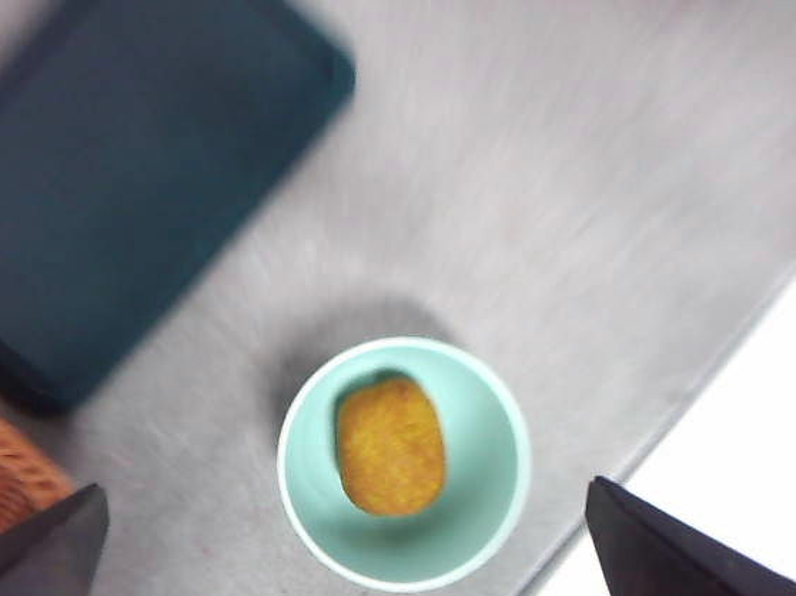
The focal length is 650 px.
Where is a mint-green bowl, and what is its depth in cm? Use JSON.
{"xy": [420, 552], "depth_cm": 33.0}
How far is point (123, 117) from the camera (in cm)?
36.9
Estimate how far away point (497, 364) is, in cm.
36.9
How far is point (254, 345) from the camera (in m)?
0.37
